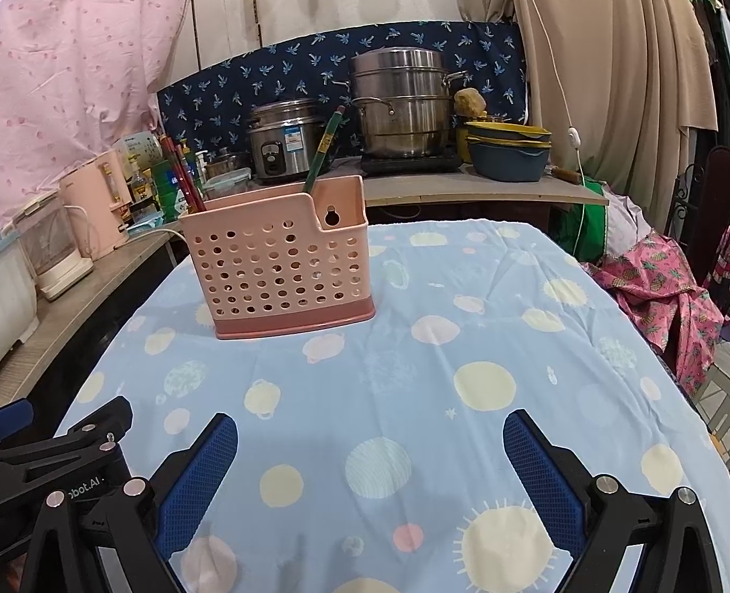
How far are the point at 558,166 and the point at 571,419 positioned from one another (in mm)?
1112

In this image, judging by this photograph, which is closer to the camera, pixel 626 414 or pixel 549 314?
pixel 626 414

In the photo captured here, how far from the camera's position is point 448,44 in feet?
3.02

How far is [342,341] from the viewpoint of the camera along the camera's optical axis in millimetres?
326

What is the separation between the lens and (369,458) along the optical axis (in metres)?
0.21

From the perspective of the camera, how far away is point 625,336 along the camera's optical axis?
28.0 cm

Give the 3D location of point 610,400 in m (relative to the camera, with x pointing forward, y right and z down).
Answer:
(0.218, 0.214, 0.086)

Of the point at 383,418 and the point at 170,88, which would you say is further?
the point at 170,88

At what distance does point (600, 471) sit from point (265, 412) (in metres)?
0.27

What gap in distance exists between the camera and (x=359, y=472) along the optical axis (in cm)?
20.7

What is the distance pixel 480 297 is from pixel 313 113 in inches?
32.99

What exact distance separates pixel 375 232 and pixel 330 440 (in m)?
0.41

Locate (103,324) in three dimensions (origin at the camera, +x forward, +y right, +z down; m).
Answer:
(0.561, -0.579, 0.047)

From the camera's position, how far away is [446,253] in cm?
47.8

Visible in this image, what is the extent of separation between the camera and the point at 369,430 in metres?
0.24

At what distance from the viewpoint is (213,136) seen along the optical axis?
114.1cm

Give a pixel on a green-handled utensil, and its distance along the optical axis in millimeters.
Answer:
(324, 147), 263 millimeters

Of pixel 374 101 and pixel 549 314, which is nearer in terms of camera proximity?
pixel 549 314
